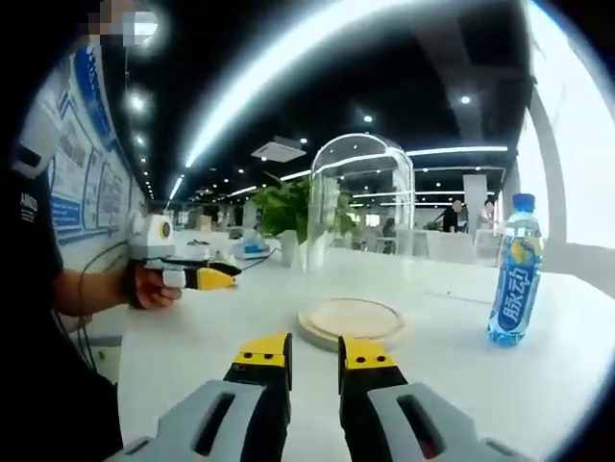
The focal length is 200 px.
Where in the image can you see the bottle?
(509, 284)

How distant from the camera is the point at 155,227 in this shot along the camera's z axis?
0.23m

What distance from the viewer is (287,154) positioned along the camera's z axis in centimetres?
411.1

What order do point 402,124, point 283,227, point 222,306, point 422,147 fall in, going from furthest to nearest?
point 422,147, point 402,124, point 283,227, point 222,306

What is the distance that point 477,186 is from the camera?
11.771ft

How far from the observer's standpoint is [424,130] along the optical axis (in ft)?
9.30

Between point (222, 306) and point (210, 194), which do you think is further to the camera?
point (210, 194)

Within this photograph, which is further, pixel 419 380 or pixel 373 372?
pixel 419 380

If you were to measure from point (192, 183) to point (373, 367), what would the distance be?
591.6 centimetres

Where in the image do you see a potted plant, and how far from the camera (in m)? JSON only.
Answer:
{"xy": [288, 207], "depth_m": 0.586}

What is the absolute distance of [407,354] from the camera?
0.19 metres

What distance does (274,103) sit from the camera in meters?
2.58

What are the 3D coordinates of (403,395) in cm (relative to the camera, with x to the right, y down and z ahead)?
(3.0, 5.4, 4.9)

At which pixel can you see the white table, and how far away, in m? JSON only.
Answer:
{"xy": [202, 337], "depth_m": 0.206}

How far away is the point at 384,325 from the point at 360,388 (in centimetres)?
21.5

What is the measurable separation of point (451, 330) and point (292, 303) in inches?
11.01

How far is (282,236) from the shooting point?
702 millimetres

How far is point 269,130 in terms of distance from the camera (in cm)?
334.9

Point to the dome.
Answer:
(360, 217)

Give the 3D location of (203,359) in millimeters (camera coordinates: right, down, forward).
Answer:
(-120, 130, 163)

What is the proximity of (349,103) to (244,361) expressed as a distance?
127.91 inches
